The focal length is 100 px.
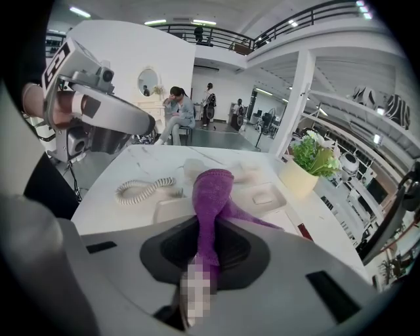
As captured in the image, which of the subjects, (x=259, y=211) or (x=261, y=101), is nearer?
(x=259, y=211)

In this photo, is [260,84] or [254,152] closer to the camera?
[254,152]

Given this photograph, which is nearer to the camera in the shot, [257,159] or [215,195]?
[215,195]

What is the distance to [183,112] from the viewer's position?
1545 mm

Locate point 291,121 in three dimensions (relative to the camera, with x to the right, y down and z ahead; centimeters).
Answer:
(145.3, -80.3, 135.2)

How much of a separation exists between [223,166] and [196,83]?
4.921 m

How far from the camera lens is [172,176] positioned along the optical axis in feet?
0.785

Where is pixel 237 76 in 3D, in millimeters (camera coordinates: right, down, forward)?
(1311, -4125, 3493)

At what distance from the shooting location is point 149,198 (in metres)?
0.174

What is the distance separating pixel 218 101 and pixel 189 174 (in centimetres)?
511.6

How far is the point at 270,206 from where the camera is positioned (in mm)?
129

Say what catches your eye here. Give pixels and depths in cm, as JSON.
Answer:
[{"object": "purple cloth", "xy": [212, 195], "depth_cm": 9.6}, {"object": "desk phone", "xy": [264, 193], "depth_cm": 14.8}]

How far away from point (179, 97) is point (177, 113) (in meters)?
0.270

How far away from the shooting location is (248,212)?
0.125 metres

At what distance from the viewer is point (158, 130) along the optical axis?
2.084 meters

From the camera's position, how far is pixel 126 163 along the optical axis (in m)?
0.246

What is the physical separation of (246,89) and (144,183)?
5.603m

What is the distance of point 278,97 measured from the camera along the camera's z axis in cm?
397.7
